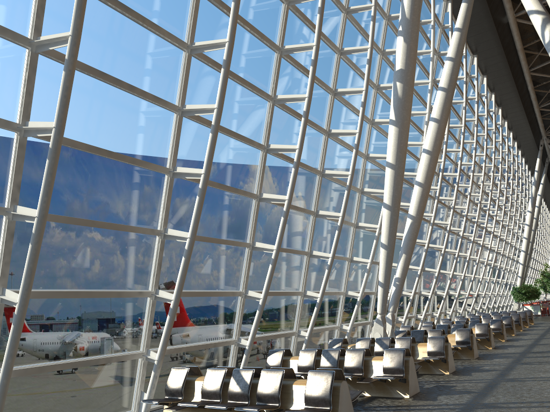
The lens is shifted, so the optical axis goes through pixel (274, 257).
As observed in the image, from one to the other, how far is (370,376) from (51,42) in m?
7.61

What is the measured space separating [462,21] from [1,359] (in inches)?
663

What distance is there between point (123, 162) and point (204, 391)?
3915mm

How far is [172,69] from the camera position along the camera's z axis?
8.30 metres

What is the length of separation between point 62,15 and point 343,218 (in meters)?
7.97

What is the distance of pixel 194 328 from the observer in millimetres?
9706

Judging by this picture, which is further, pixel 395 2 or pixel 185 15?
pixel 395 2

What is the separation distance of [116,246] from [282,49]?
595cm

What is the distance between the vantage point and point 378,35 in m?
14.9

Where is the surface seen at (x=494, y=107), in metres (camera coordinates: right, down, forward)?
(13.12, -9.00, 28.31)

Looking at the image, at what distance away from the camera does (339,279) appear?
49.2 ft

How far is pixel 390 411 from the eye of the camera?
25.2 feet

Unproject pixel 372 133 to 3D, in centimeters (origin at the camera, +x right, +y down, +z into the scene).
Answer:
(320, -407, 1553)

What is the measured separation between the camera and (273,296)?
12.0m

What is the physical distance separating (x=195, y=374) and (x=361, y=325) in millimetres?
9682

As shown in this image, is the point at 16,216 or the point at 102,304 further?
the point at 102,304

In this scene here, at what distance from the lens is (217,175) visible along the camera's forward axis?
9640 mm

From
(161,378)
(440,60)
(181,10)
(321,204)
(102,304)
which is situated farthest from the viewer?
(440,60)

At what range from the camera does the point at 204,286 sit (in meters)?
9.77

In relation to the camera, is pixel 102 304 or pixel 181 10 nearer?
pixel 102 304

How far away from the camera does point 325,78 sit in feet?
41.4

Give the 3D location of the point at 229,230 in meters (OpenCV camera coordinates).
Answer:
(-0.99, -0.58, 10.18)

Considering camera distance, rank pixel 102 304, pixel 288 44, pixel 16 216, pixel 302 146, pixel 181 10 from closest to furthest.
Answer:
pixel 16 216
pixel 102 304
pixel 181 10
pixel 302 146
pixel 288 44
